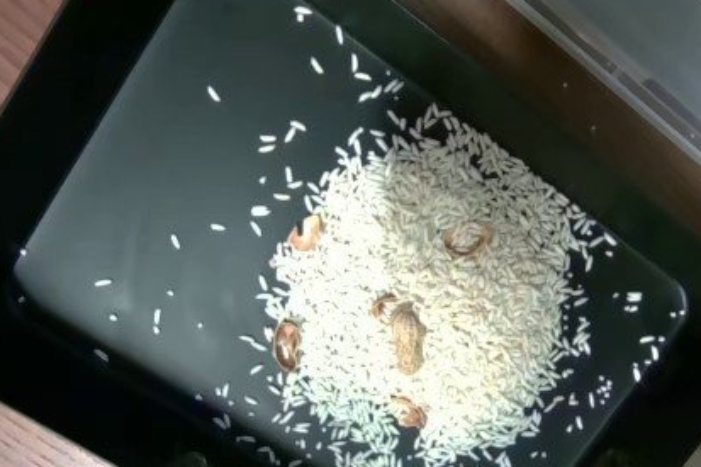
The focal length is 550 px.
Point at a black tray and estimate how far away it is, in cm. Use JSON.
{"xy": [43, 311], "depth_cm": 22.1}
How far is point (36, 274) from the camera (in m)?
0.218
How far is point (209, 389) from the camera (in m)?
0.232
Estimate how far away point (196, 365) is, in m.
0.230
